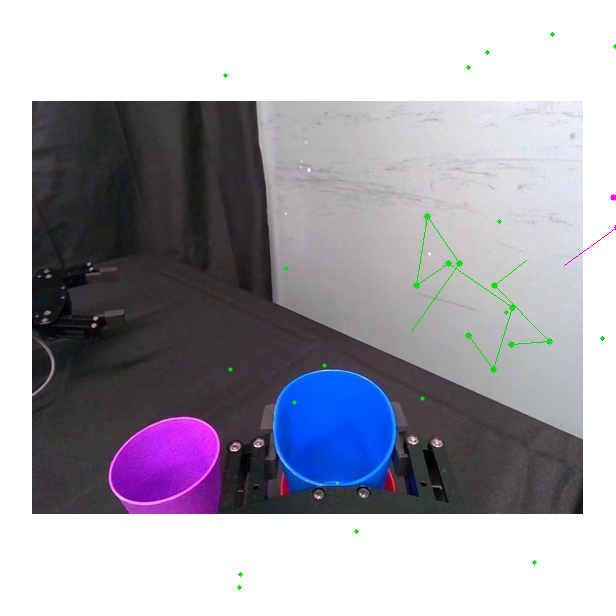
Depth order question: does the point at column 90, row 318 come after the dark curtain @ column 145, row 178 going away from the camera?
no

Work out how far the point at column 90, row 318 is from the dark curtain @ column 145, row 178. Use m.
~0.538 m

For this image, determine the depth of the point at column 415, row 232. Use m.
Around 0.664 m.

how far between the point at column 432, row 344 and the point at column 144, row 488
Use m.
About 0.626 m, straight-line.

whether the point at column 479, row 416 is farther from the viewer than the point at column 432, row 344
no

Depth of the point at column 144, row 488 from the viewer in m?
About 0.227 m.

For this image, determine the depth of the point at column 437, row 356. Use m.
Around 0.729 m.

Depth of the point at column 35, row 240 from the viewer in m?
0.671 m from the camera.

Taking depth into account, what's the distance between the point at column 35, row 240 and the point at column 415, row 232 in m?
Straight line: 0.755 m.

